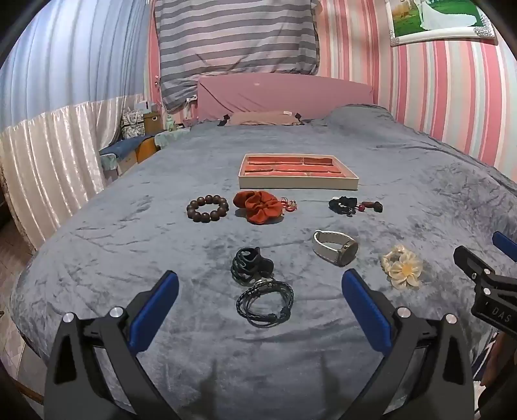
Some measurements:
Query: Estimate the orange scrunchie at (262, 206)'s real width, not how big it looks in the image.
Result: 68 mm
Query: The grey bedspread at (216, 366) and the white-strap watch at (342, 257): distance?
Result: 227 mm
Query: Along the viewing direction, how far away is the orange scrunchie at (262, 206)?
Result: 389 mm
